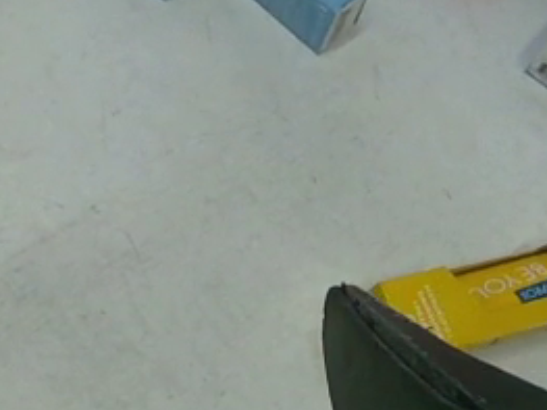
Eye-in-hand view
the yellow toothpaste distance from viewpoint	15.8 in
